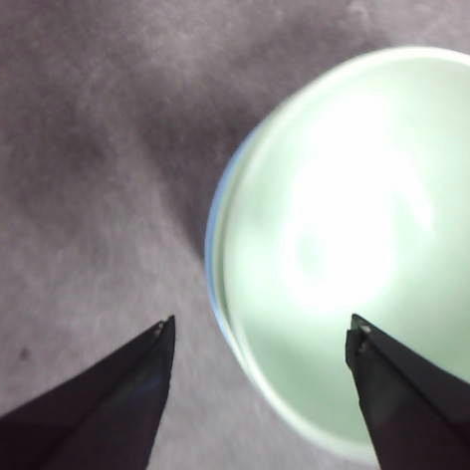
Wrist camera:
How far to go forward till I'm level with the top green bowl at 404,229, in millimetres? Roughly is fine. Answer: roughly 108 millimetres
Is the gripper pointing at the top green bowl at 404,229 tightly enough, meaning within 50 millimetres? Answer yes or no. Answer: no
